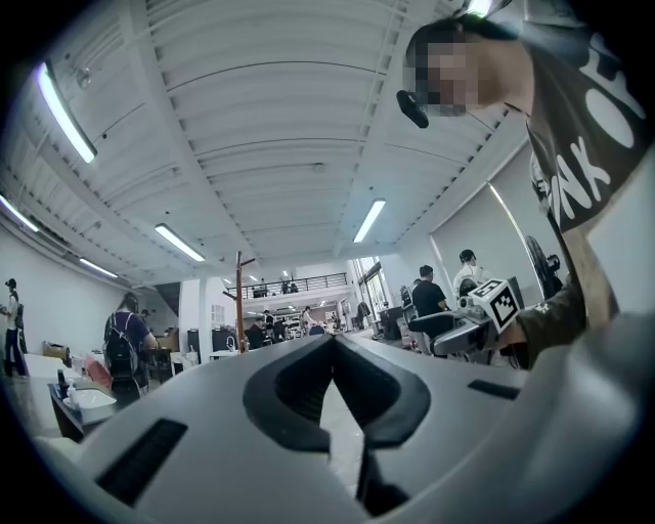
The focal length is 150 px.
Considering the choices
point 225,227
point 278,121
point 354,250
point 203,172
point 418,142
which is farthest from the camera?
point 354,250

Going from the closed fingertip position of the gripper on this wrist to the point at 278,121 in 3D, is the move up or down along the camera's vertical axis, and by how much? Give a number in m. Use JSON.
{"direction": "up", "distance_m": 1.365}

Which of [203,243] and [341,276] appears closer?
[203,243]

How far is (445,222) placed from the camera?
285.3cm

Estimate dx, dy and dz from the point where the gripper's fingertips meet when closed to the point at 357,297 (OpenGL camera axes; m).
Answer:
(0.977, -1.220, -5.145)

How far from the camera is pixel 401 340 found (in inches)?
133.50

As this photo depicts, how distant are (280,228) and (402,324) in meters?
3.712

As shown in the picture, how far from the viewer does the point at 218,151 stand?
3.943 feet

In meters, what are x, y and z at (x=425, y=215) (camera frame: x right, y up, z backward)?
(2.193, 1.044, -3.137)

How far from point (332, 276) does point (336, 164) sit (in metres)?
3.963

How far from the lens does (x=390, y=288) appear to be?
4.848 m

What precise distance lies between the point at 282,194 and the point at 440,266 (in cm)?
352.4

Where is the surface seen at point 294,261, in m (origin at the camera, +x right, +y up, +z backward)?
(-0.894, -0.015, -3.861)

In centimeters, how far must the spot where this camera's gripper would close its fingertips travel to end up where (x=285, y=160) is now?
192.4

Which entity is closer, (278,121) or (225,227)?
(278,121)

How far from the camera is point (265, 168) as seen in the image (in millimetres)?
1569

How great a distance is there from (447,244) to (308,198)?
121.15 inches

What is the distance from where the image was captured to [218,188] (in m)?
1.623

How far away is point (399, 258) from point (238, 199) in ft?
13.870

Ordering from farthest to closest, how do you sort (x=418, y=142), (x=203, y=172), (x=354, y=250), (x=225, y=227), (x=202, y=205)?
(x=354, y=250) > (x=225, y=227) > (x=202, y=205) > (x=418, y=142) > (x=203, y=172)

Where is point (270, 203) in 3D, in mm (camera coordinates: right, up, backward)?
(-861, 849, -2108)

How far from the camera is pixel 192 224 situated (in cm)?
202.4

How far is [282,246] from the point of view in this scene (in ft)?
10.976

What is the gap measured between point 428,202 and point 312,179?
95.66 inches

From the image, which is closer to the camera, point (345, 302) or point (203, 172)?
point (203, 172)

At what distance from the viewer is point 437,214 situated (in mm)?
2816

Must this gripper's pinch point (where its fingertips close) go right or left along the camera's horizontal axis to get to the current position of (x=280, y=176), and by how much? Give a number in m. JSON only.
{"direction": "left", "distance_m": 0.608}
